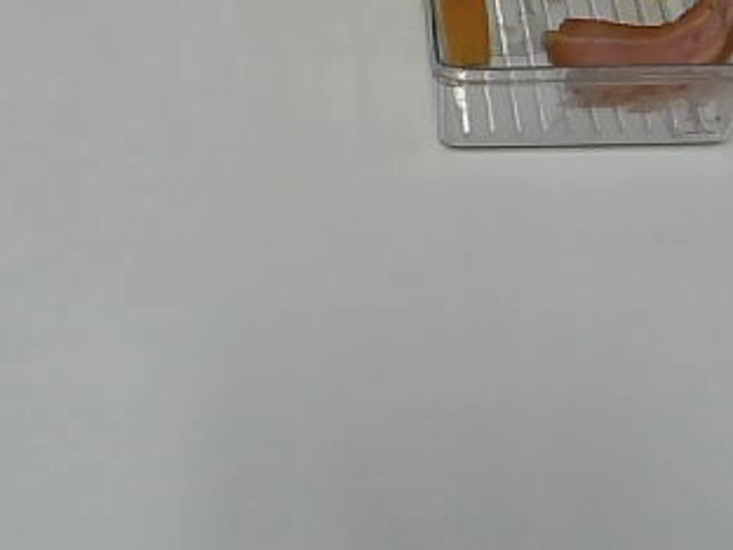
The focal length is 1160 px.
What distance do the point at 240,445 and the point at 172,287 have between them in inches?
2.79

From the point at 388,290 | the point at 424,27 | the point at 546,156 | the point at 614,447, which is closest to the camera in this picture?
the point at 614,447

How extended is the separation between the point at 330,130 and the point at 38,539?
7.94 inches

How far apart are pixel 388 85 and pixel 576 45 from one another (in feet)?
0.28

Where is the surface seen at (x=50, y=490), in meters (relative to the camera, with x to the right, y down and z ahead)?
(-0.103, 0.070, 0.385)

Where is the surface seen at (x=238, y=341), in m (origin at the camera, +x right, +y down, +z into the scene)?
(-0.046, 0.024, 0.420)

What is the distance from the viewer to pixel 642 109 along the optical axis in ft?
1.55

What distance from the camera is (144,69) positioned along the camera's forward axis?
19.77 inches

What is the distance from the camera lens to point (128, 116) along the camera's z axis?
19.13 inches

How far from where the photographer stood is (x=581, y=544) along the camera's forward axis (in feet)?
1.24

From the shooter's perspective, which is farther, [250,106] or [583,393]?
[250,106]

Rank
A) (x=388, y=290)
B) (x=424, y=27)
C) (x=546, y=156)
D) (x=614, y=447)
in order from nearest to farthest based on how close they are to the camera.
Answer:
(x=614, y=447) → (x=388, y=290) → (x=546, y=156) → (x=424, y=27)

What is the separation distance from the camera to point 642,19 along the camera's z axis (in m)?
0.53

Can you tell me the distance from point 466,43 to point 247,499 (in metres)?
0.21

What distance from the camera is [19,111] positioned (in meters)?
0.48

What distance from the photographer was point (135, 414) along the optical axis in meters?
0.40

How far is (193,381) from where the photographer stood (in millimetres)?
410

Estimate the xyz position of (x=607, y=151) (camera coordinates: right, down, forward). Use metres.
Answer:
(0.100, -0.051, 0.482)

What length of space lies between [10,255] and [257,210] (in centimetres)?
9.5

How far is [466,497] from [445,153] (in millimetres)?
153

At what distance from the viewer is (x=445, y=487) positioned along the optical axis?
1.277 ft

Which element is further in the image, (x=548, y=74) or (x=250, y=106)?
(x=250, y=106)

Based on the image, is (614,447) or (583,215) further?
(583,215)
